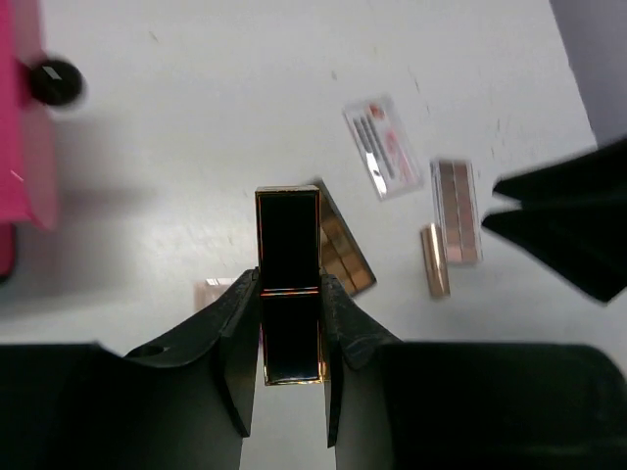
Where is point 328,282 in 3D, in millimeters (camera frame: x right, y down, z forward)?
(8, 15, 130)

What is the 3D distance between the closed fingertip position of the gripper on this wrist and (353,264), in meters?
0.267

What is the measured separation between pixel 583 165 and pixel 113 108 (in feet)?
1.336

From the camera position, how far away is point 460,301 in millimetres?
440

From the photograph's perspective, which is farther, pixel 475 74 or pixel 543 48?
pixel 543 48

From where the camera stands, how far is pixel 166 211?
14.93 inches

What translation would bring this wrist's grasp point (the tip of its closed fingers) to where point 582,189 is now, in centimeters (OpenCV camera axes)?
(18.0, -4.8, 9.1)

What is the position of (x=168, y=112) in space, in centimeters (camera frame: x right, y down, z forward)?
(-14.5, -13.3, 40.1)

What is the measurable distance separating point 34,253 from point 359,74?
39.7 cm

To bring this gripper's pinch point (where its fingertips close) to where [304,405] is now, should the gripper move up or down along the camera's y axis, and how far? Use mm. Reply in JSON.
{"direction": "down", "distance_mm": 146}

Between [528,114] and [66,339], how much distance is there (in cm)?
61.3

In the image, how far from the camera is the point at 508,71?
0.536 metres

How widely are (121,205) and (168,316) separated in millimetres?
117

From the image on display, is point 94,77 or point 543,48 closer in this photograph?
point 94,77

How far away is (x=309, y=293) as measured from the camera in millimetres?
138

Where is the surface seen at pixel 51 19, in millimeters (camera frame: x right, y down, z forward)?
(-261, -225, 390)

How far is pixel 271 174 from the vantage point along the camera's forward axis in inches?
16.33

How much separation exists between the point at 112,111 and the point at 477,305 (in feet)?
1.478

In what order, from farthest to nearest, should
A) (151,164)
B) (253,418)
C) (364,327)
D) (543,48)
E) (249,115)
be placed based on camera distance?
(543,48) > (249,115) > (151,164) > (253,418) > (364,327)

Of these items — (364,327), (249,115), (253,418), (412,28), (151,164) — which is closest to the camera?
(364,327)

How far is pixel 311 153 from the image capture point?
1.416 ft

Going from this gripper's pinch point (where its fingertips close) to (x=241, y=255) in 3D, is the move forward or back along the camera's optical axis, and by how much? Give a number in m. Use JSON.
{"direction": "forward", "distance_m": 0.239}

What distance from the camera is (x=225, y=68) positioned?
1.404 feet

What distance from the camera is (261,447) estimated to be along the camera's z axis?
0.356 m

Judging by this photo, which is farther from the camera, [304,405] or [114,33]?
[114,33]

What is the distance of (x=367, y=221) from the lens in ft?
1.415

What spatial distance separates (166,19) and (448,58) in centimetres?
35.8
